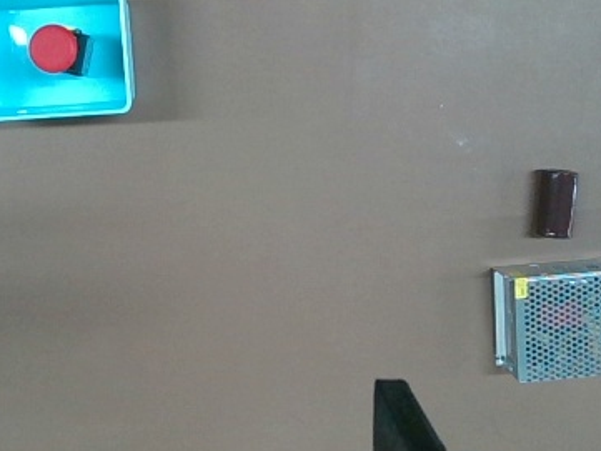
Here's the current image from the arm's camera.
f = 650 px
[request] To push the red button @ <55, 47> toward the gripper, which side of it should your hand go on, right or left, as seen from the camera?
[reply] left
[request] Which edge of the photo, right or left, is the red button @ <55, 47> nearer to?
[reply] left
